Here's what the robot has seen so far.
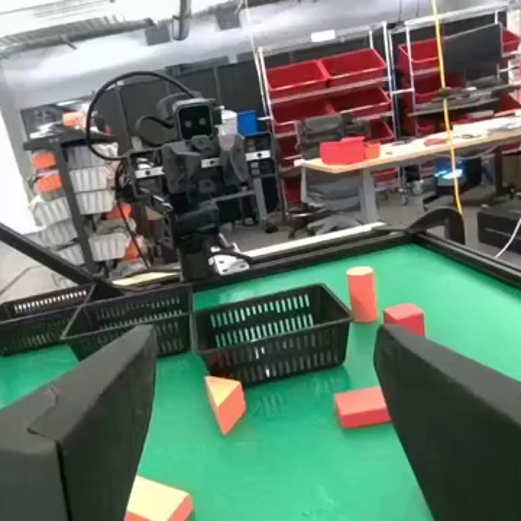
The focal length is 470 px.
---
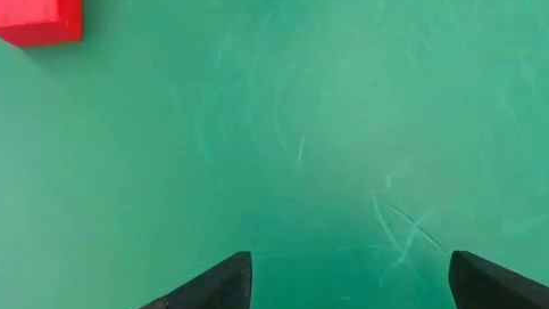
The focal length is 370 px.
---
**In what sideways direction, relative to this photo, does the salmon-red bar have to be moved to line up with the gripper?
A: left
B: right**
B

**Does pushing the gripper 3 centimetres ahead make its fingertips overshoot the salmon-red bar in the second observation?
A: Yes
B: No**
B

